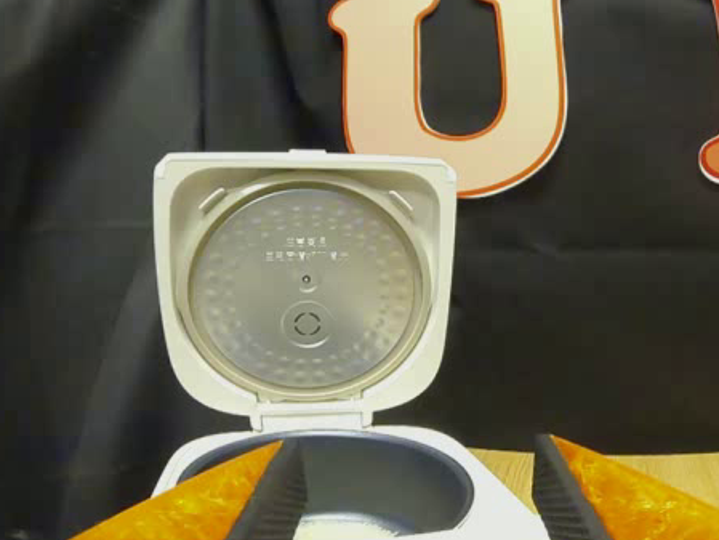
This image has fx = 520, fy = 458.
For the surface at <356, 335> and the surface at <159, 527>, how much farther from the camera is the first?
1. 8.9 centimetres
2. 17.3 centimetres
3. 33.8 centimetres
3. 33.8 centimetres
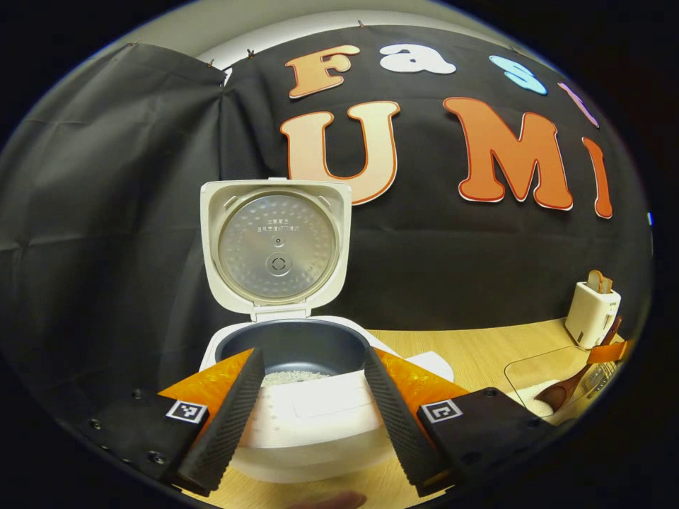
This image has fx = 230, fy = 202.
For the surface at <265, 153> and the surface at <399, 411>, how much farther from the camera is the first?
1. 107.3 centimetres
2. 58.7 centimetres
2. 58.7 centimetres
